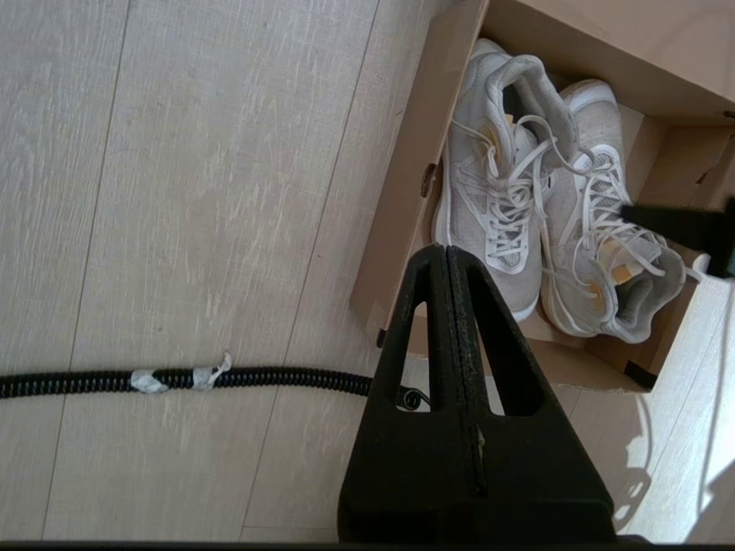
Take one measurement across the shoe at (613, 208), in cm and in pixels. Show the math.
Physical span ~ 25.0 cm
Endpoints: (613, 95), (613, 335)
Span in the image = 335 - 95 = 240 px
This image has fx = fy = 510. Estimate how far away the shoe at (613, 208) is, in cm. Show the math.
Distance from the camera = focal length * physical span / span in the image = 510 * 25.0 / 240 = 53.1 cm
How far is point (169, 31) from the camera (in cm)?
43.6
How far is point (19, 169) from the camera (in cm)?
43.2
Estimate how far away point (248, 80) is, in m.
0.466
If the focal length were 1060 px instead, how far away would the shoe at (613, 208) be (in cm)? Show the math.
Distance from the camera = focal length * physical span / span in the image = 1060 * 25.0 / 240 = 110.4 cm
